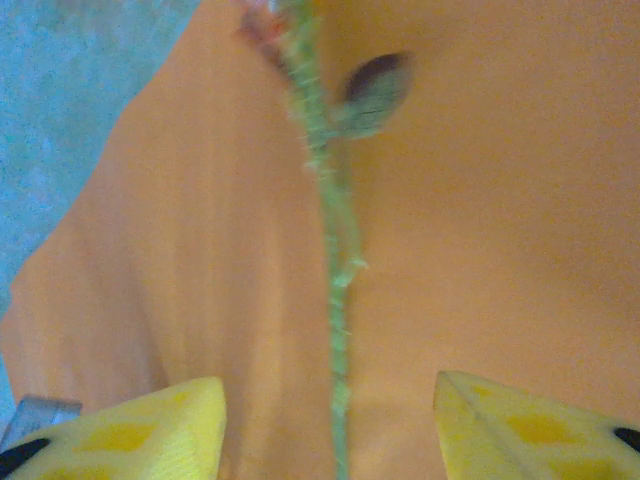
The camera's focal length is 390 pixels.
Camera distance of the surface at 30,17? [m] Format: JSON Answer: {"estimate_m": 0.293}
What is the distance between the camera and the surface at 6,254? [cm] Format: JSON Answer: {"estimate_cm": 32.6}
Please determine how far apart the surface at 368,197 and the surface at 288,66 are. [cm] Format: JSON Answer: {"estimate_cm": 7.1}
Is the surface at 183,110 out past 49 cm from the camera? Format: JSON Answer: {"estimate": false}
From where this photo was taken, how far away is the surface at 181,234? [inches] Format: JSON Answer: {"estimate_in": 8.3}
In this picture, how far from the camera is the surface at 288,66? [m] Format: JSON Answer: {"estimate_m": 0.171}
